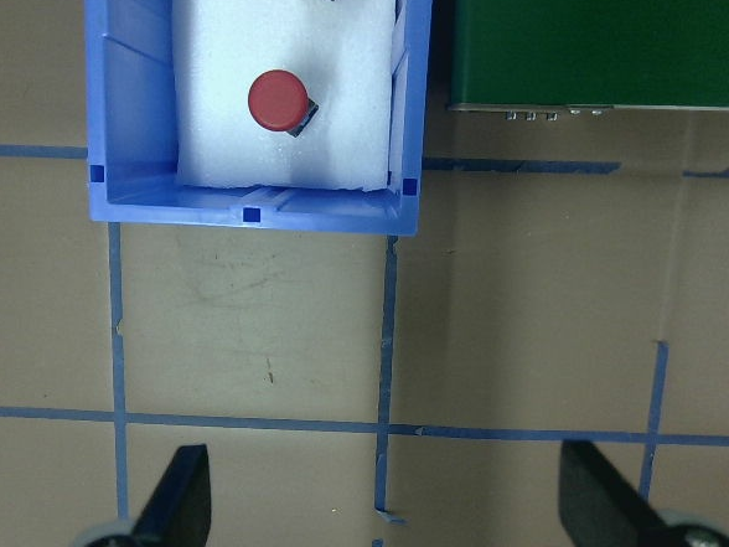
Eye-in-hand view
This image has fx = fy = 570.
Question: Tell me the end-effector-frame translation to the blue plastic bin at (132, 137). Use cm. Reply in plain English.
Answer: 14.8 cm left, 10.7 cm up and 23.1 cm forward, relative to the hand.

